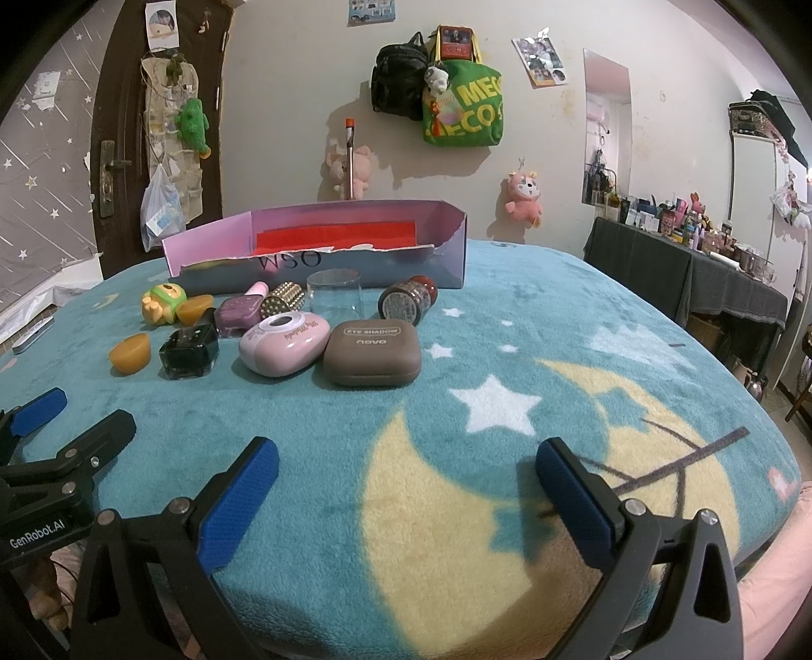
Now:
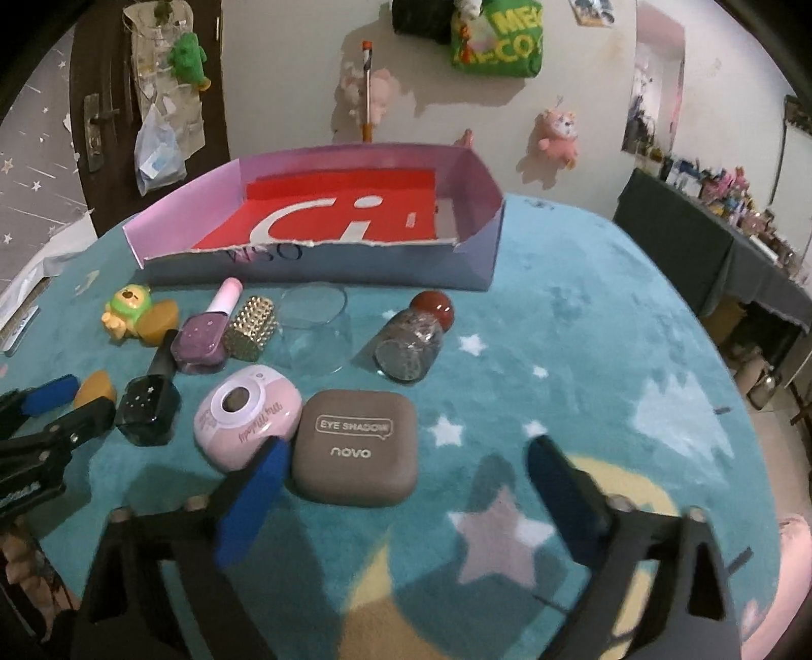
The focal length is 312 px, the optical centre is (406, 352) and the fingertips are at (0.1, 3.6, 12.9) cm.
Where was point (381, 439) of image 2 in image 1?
[393, 335]
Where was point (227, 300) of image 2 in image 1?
[258, 293]
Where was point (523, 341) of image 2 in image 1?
[492, 309]
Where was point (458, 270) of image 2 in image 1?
[437, 269]
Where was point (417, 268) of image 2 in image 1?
[407, 270]
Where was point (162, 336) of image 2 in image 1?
[201, 312]
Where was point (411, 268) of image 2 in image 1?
[402, 270]
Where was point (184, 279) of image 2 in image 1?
[212, 289]
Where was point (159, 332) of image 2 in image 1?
[198, 310]
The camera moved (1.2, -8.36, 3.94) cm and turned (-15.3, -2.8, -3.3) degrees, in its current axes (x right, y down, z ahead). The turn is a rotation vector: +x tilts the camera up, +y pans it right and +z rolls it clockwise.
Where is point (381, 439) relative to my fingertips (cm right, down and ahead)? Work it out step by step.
Match in image 1: (393, 335)
Lens distortion: small
Without the rotation = (393, 335) rotated by (15.3, 2.8, 3.3) degrees = (412, 248)
Shift in y = 248 - 439 = -191 px
Pixels from centre = 248 - 352 = -104 px
Depth = (focal length * move down - pixels from centre * move ahead) / shift = (312 * (-8.36) - (-104) * 3.94) / (-191) = (-2608.32 - (-409.76)) / (-191) = -2198.56 / (-191) = 11.5 cm
Right of the camera = (x - centre x) * depth / focal length = (381 - 406) * 11.5 / 312 = -0.9 cm
Down from the camera = (y - centre y) * depth / focal length = (439 - 352) * 11.5 / 312 = 3.2 cm
From the fingertips = (right, down, depth) - fingertips = (-0.9, 3.2, 11.5) - (0.1, 3.6, 12.9) = (-1.0, -0.4, -1.4) cm
If I closed now, would that point be between the fingertips? yes
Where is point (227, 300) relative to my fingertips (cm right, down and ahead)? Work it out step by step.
Match in image 1: (258, 293)
Lens distortion: noticeable, but triangulation still works here
Without the rotation = (258, 293) rotated by (15.3, 2.8, 3.3) degrees = (270, 193)
Shift in y = 193 - 300 = -107 px
Pixels from centre = 193 - 352 = -159 px
Depth = (focal length * move down - pixels from centre * move ahead) / shift = (312 * (-8.36) - (-159) * 3.94) / (-107) = (-2608.32 - (-626.46)) / (-107) = -1981.86 / (-107) = 18.5 cm
Right of the camera ≈ -12.2 cm
Down from the camera ≈ -3.5 cm
From the fingertips = (right, down, depth) - fingertips = (-12.2, -3.5, 18.5) - (0.1, 3.6, 12.9) = (-12.3, -7.1, 5.6) cm
If I closed now, would that point be between the fingertips? no
